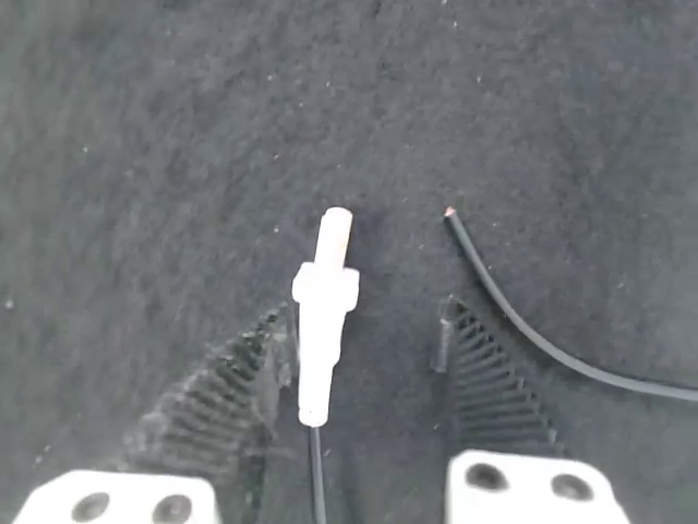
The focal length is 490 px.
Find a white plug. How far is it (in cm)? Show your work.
Position in the image: (324, 311)
Edges: (314, 426), (331, 209)
Apparent size = √((331 − 314)² + (426 − 209)²) = 218 px
Physical size ≈ 5.4 cm
Distance from the camera = focal length × physical size ÷ apparent size = 490 × 5.4 ÷ 218 = 12.1 cm
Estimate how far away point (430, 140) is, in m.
0.127
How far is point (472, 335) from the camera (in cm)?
11.4
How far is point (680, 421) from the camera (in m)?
0.157
